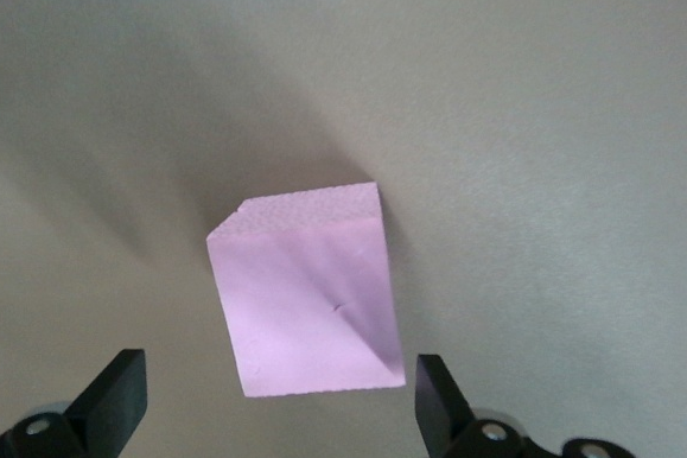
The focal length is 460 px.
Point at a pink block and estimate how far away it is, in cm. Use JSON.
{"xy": [300, 262], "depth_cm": 15.1}
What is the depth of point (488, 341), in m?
0.22
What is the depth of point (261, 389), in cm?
16.6
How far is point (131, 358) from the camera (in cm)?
14.0
